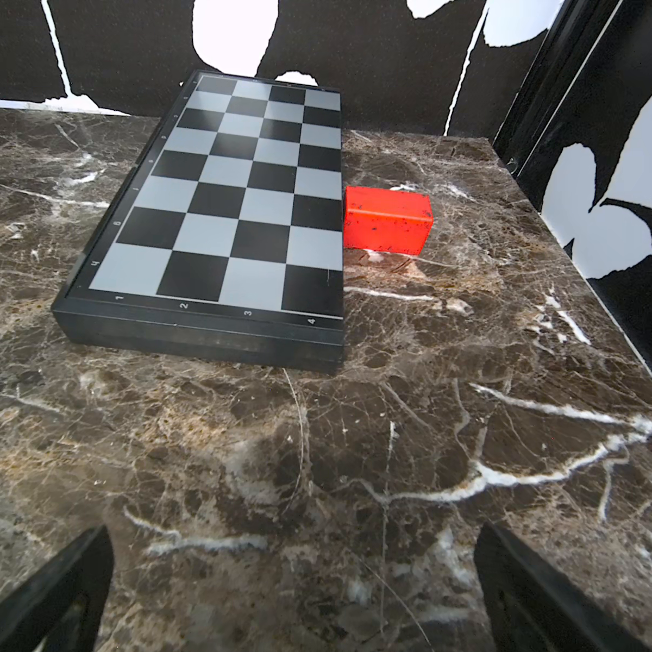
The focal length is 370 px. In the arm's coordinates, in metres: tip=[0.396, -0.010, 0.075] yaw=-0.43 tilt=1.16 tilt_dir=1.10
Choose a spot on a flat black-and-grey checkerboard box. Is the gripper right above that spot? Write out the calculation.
Flat black-and-grey checkerboard box: at (225, 209)
Where the gripper would land: (275, 585)
Error right in the image ~ -0.039 m
Error up in the image ~ 0.179 m
Image right, in the arm's axes = (cos(yaw), sin(yaw)) = (cos(-0.43), sin(-0.43)) = (0.909, -0.417)
Image up, in the arm's axes = (-sin(yaw), cos(yaw)) = (0.417, 0.909)
Move = error right * image right + error up * image up = -0.039 * (0.909, -0.417) + 0.179 * (0.417, 0.909) = (0.039, 0.179) m
New position = tip + move = (0.396, -0.010) + (0.039, 0.179) = (0.435, 0.169) m
Length of the move = sqrt(0.039**2 + 0.179**2) = 0.183 m
Lined up (within 0.02 m)? 0.183 >= 0.02, so no
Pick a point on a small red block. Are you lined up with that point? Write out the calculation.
Small red block: at (387, 217)
Where the gripper would land: (275, 585)
Error right in the image ~ 0.065 m
Error up in the image ~ 0.188 m
Image right, in the arm's axes = (cos(yaw), sin(yaw)) = (cos(-0.43), sin(-0.43)) = (0.909, -0.417)
Image up, in the arm's axes = (-sin(yaw), cos(yaw)) = (0.417, 0.909)
Move = error right * image right + error up * image up = 0.065 * (0.909, -0.417) + 0.188 * (0.417, 0.909) = (0.137, 0.144) m
New position = tip + move = (0.396, -0.010) + (0.137, 0.144) = (0.533, 0.134) m
Length of the move = sqrt(0.137**2 + 0.144**2) = 0.199 m
Lined up (within 0.02 m)? 0.199 >= 0.02, so no
